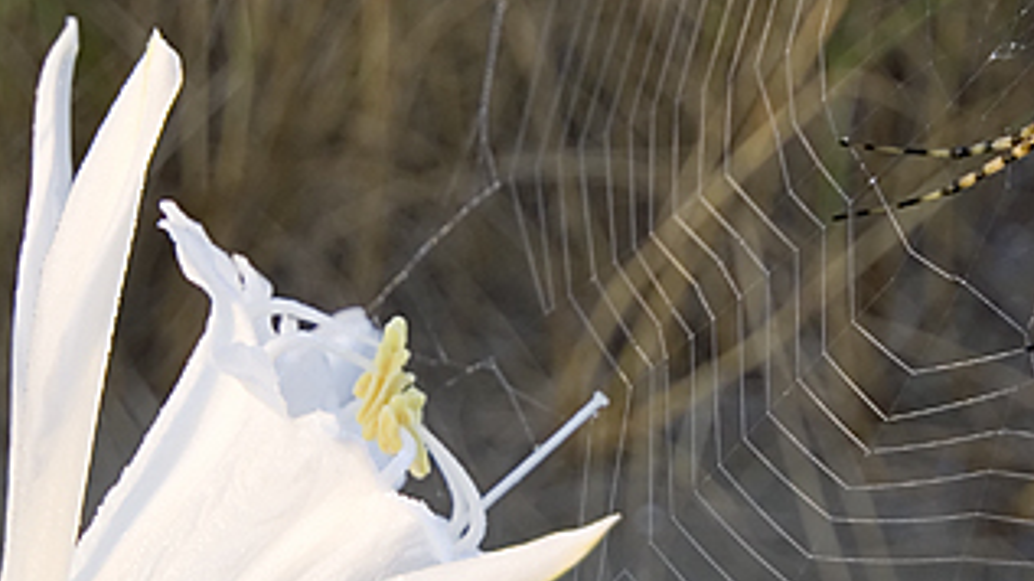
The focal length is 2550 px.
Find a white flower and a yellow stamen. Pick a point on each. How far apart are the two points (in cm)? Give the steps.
White flower: at (239, 559), depth ≈ 25.3 cm
Yellow stamen: at (393, 399), depth ≈ 27.0 cm
Offset in the image plane ≈ 2.0 cm
Depth offset = 27.0 - 25.3 = 1.7 cm
Total distance = √(offset in the image plane² + depth offset²) = √(2.0² + 1.7²) = 2.6 cm
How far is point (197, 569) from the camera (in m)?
0.252
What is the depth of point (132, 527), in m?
0.258
